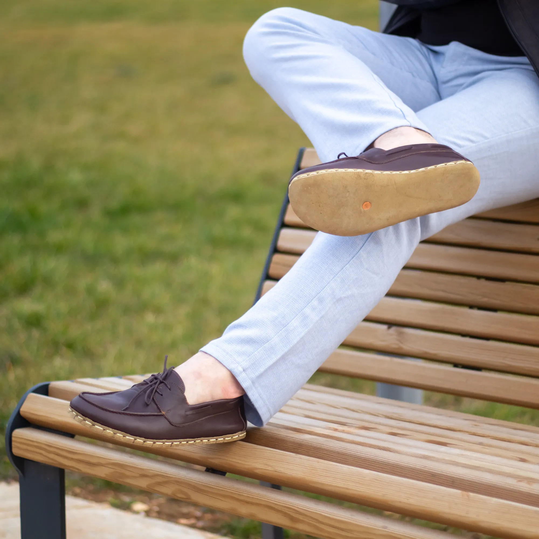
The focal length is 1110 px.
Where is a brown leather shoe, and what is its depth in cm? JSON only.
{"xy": [382, 187], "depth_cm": 159.9}
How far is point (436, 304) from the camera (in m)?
2.214
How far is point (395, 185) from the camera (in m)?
1.607
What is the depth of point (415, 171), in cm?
161.5
